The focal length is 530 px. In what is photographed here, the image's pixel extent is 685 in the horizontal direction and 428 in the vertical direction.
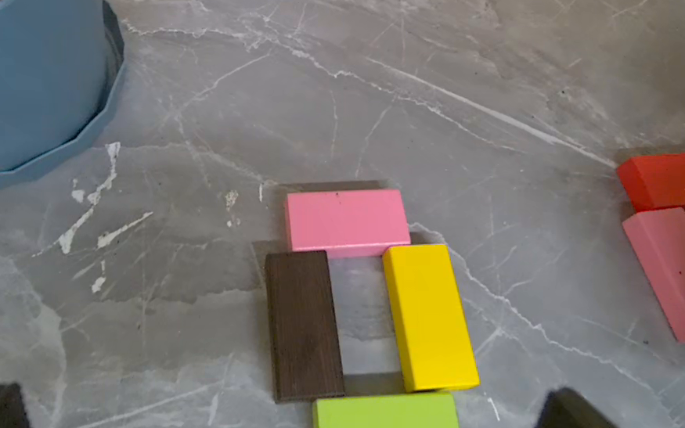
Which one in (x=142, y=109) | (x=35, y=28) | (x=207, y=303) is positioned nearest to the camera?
(x=35, y=28)

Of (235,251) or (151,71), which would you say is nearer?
(235,251)

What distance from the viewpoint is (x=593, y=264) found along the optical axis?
1.013ft

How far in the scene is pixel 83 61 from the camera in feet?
0.704

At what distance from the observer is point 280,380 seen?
0.777 feet

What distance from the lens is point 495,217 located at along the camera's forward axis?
1.003 ft

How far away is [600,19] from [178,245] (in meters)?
0.329

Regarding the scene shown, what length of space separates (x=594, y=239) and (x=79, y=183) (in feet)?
0.915

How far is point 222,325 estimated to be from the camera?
0.825 ft

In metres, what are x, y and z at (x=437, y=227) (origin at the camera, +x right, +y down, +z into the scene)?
(0.048, 0.004, 0.296)

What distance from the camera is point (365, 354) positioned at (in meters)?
0.262

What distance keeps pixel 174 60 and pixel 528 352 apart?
239 millimetres

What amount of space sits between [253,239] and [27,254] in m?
0.109

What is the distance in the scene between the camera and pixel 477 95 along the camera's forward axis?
337 millimetres

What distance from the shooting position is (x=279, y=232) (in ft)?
0.900

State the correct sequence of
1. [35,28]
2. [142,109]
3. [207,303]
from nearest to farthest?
1. [35,28]
2. [207,303]
3. [142,109]

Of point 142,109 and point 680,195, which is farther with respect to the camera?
point 680,195

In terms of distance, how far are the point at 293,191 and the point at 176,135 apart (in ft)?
0.235

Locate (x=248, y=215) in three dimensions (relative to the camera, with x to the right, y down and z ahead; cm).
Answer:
(-5.0, -0.1, 27.4)

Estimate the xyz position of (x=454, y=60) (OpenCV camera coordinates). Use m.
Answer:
(0.071, -0.096, 0.344)

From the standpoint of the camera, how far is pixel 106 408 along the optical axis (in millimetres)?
229

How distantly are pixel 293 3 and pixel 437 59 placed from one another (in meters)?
0.100

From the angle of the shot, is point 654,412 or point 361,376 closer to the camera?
point 361,376
